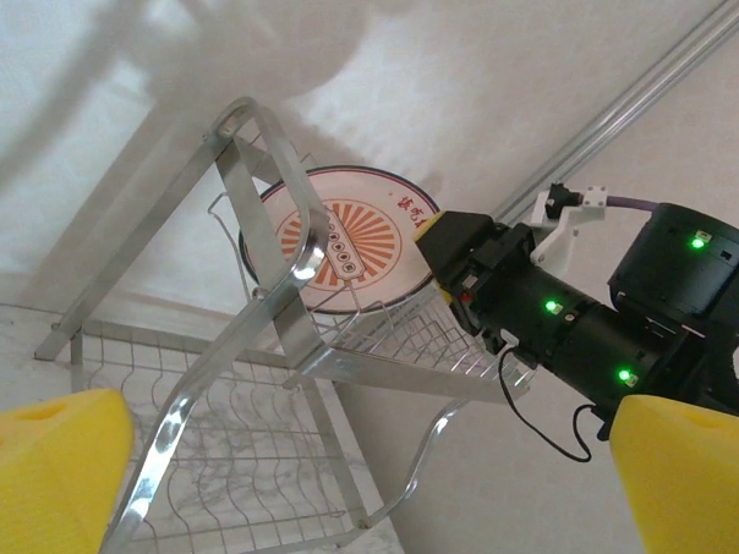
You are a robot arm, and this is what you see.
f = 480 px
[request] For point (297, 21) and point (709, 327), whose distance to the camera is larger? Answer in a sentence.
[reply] Measured from the camera, the farther of point (297, 21) and point (709, 327) is point (297, 21).
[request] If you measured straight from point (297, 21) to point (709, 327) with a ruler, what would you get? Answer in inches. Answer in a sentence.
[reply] From point (297, 21) to point (709, 327) it is 16 in.
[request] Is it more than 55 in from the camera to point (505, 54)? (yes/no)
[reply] no
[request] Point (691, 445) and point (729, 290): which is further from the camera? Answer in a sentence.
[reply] Comparing point (691, 445) with point (729, 290), the object at greater depth is point (729, 290).
